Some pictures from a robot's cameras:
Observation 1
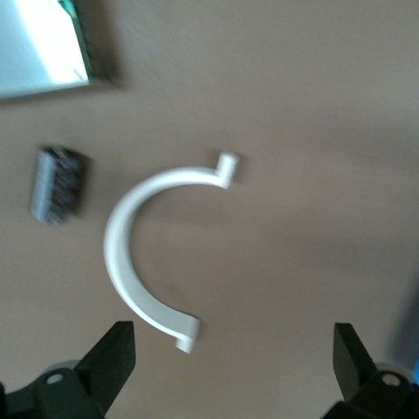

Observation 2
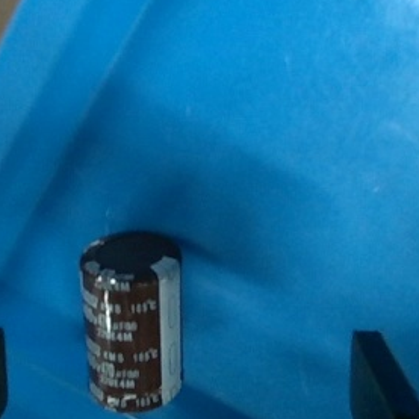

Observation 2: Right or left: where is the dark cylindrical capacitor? left
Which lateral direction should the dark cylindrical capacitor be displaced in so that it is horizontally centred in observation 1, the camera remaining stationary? right
